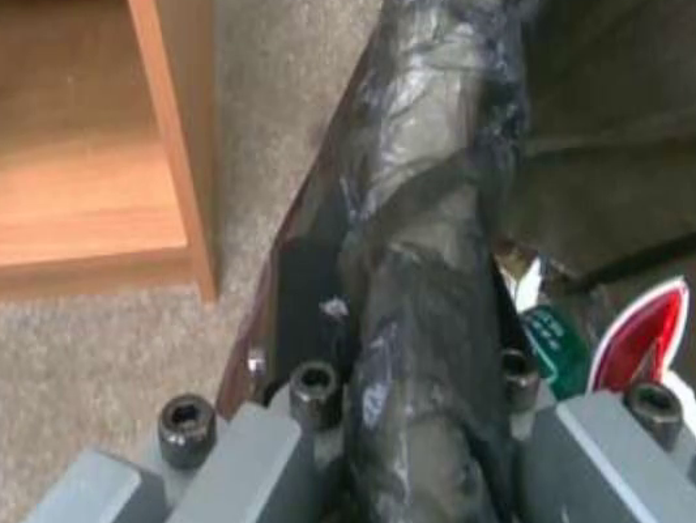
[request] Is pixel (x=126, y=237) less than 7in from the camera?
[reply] No.
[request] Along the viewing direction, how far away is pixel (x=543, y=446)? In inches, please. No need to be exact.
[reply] 4in, roughly.
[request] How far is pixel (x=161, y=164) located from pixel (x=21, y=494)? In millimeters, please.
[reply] The distance is about 204mm.
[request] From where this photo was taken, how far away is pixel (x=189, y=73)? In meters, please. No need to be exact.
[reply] It's about 0.41m away.
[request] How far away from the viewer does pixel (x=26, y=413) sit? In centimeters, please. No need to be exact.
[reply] It's roughly 46cm from the lens.
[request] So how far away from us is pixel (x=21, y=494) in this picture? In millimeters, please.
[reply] About 437mm.
